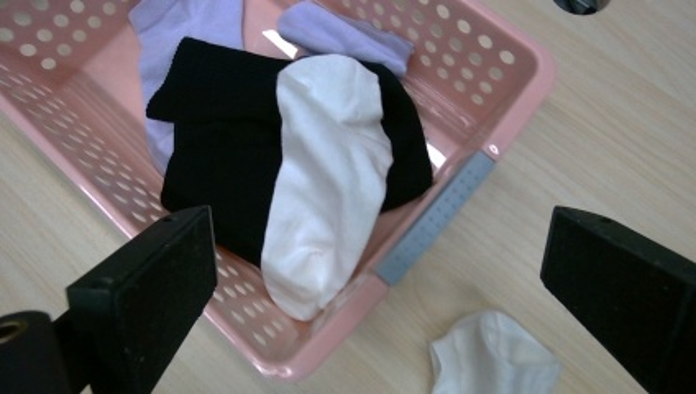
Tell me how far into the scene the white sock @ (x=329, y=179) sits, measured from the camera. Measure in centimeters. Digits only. 21.1
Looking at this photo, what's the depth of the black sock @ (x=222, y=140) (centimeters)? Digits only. 23.5
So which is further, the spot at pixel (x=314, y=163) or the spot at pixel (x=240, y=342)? spot at pixel (x=314, y=163)
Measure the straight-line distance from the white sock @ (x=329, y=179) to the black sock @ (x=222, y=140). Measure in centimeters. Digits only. 8.0
